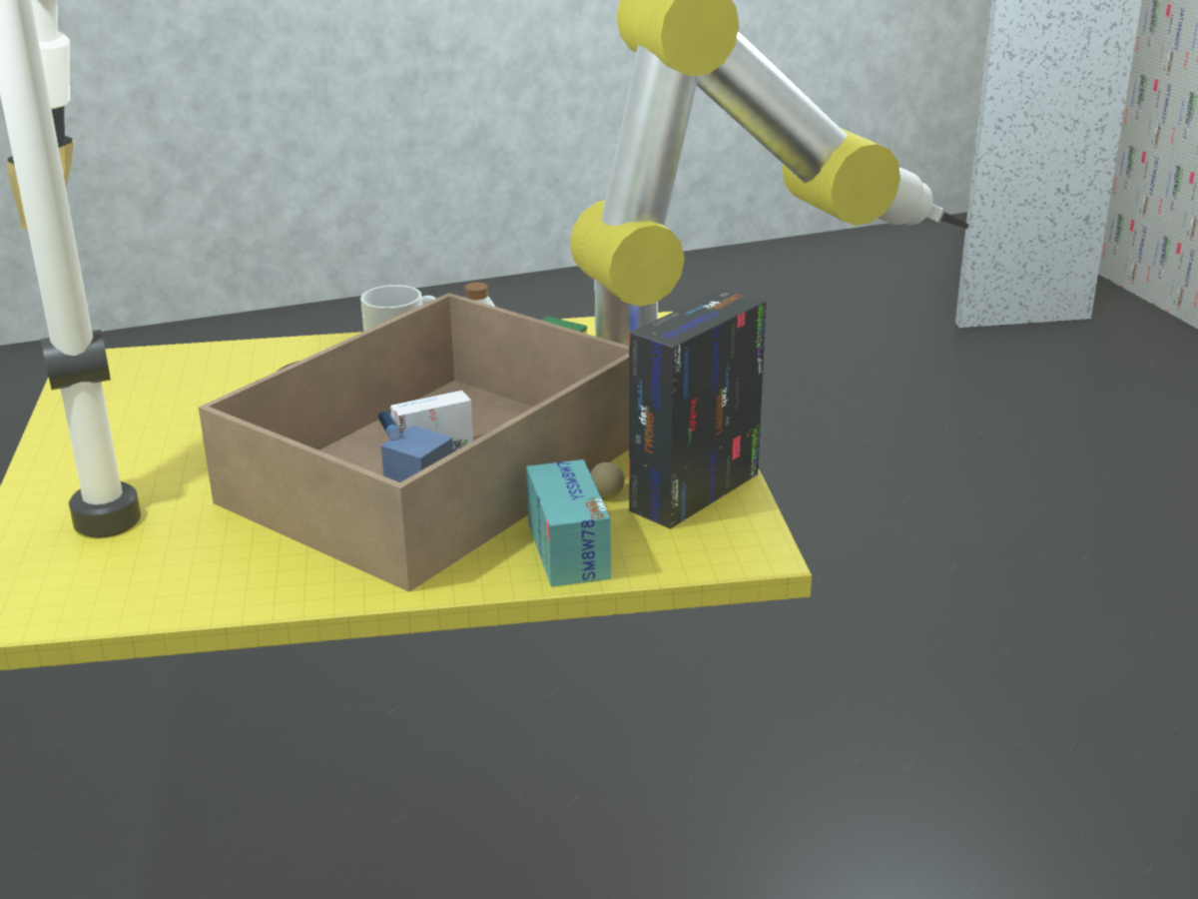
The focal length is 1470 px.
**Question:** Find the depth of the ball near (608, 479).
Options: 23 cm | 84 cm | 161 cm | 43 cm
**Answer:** 161 cm

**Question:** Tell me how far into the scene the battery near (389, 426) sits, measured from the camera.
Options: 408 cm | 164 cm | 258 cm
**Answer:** 164 cm

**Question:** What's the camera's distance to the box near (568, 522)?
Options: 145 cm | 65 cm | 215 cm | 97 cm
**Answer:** 145 cm

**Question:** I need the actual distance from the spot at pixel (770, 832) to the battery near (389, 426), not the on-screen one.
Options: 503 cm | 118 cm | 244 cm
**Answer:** 118 cm

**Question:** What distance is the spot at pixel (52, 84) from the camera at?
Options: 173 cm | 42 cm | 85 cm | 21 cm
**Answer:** 173 cm

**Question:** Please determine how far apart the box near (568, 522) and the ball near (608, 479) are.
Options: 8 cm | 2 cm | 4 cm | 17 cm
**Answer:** 17 cm

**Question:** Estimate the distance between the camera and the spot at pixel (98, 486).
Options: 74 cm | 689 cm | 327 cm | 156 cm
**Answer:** 156 cm

